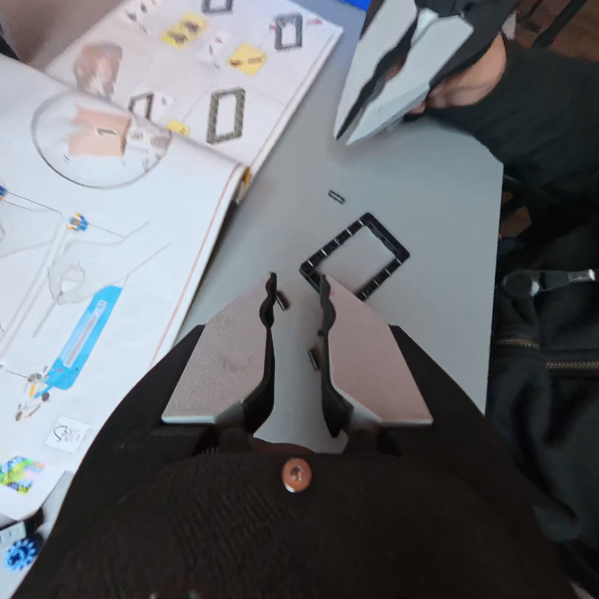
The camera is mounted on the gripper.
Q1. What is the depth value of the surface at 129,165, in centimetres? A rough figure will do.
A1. 17 centimetres

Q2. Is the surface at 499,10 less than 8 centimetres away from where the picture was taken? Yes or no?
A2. no

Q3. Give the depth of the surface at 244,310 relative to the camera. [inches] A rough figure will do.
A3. 4 inches

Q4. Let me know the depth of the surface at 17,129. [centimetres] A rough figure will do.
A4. 17 centimetres

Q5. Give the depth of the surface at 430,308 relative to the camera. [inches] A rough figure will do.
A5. 9 inches

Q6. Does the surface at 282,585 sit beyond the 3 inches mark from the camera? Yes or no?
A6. no

